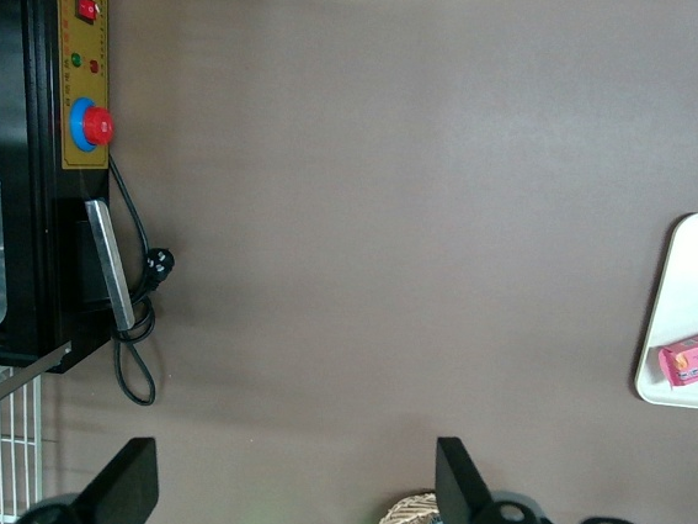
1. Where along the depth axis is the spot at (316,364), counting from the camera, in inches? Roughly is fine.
25 inches
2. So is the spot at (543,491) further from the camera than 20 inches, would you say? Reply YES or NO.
YES
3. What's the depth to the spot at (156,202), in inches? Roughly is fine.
24 inches
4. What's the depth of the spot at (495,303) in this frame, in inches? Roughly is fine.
24 inches
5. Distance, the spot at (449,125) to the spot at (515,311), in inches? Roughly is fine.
10 inches
